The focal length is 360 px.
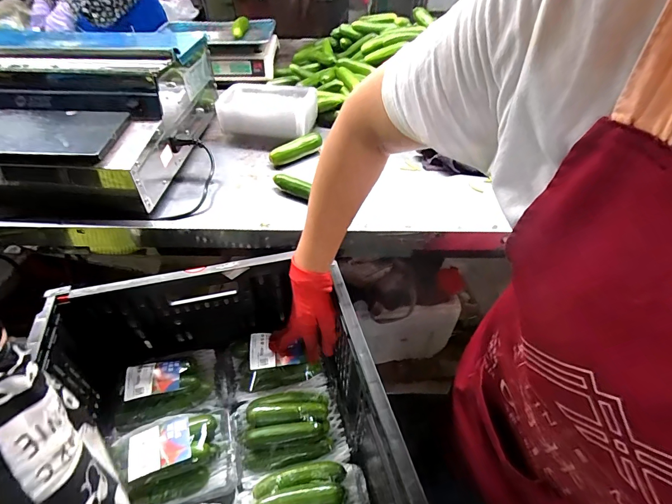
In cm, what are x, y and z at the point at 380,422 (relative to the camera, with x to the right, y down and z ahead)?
(4.5, 17.5, 36.5)

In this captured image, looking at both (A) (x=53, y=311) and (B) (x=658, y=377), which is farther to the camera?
(A) (x=53, y=311)

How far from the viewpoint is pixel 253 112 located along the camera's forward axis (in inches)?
29.35

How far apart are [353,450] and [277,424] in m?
0.118

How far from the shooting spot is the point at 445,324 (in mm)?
922

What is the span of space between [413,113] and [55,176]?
0.651 m

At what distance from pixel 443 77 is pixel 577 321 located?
18.7 cm

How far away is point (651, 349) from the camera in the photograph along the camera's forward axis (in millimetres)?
181

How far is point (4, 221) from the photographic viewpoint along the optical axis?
551 mm

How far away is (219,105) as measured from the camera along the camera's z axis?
73.9cm

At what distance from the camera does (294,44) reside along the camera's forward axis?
1.212 meters

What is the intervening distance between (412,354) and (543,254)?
0.850 m

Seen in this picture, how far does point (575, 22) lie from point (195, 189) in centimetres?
62.3

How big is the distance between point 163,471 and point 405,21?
112.5 cm

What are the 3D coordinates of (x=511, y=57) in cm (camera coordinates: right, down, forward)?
(10.1, -11.2, 21.8)

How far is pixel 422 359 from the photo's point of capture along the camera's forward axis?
1.040m

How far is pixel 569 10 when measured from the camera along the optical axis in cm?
18.7

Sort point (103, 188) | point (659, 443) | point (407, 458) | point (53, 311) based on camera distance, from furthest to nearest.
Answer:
1. point (103, 188)
2. point (53, 311)
3. point (407, 458)
4. point (659, 443)

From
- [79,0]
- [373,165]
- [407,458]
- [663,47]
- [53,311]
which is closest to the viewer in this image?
[663,47]

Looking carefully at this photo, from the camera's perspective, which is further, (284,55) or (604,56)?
(284,55)

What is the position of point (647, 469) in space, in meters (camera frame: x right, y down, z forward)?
(0.172, 0.121, 0.201)

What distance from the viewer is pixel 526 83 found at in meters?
0.211

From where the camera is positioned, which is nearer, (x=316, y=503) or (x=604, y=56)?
(x=604, y=56)
